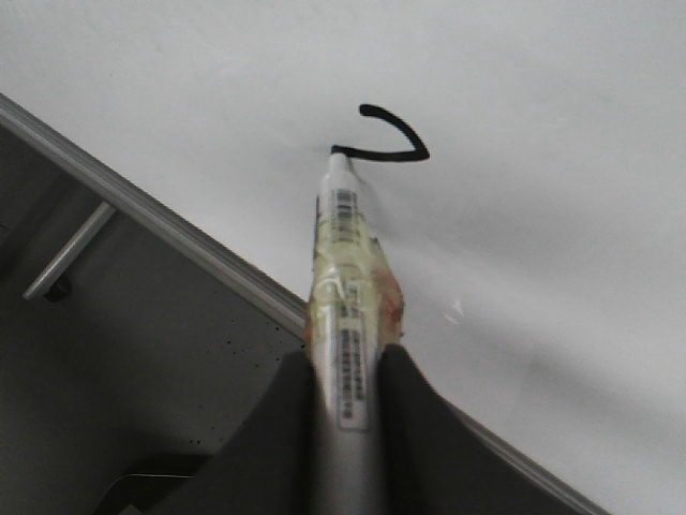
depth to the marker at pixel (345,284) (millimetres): 122
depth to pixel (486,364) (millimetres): 187
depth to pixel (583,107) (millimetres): 126
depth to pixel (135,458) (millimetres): 1046
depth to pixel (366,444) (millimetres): 90
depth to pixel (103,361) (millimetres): 1113
